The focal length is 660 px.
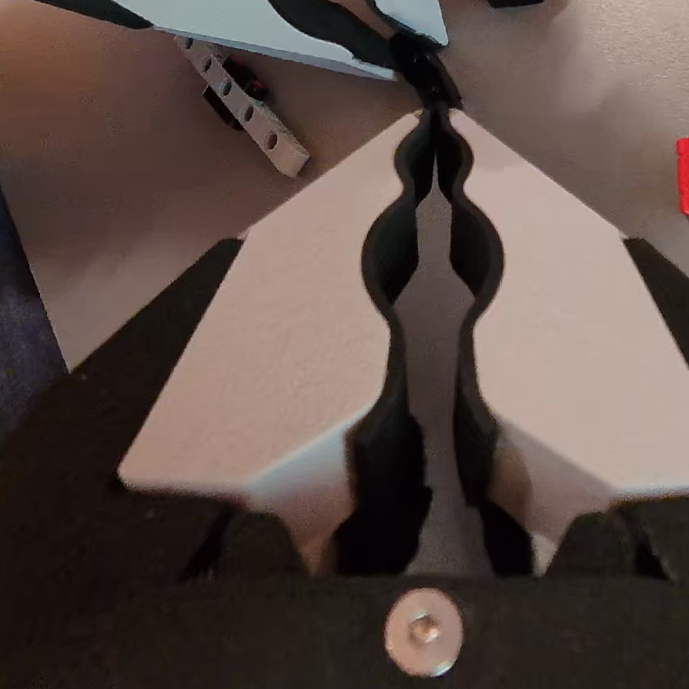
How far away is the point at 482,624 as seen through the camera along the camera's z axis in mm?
56

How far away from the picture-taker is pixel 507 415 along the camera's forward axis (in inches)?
2.85

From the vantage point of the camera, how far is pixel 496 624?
0.183 feet

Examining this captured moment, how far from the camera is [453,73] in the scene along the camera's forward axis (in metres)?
0.157

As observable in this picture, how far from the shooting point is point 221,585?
60mm

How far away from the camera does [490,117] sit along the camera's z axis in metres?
0.150

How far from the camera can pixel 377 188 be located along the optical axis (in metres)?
0.102

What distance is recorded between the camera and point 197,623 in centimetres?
5.8

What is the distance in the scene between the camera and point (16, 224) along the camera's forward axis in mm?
303
